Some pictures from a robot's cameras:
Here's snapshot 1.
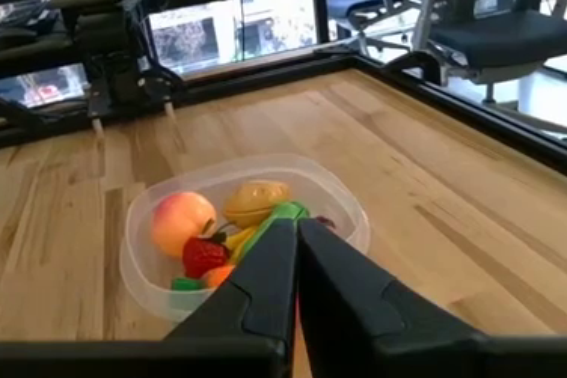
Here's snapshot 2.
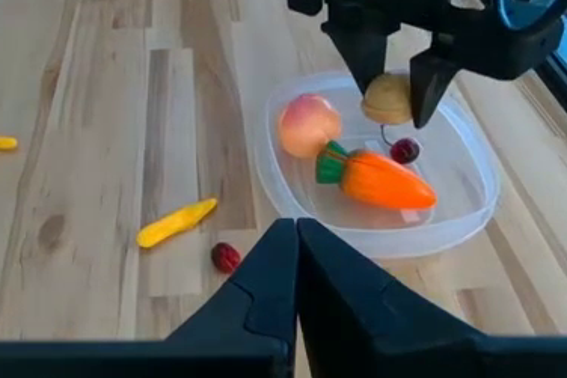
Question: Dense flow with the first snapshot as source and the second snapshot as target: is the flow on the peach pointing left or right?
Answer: Right

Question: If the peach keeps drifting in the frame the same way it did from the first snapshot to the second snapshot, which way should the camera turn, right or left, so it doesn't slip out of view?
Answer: Right

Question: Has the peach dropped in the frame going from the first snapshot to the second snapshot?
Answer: No

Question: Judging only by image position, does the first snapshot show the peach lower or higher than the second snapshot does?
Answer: Lower

